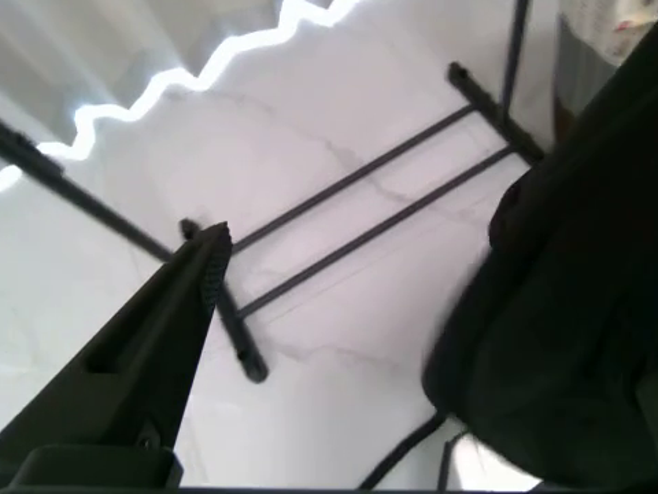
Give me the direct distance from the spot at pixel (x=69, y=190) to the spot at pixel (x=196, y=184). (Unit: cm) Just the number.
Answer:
52.7
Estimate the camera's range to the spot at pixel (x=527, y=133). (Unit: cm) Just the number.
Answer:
94.5
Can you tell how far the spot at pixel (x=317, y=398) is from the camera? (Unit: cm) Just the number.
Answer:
83.7
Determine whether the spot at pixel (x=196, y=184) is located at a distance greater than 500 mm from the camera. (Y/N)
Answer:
Y
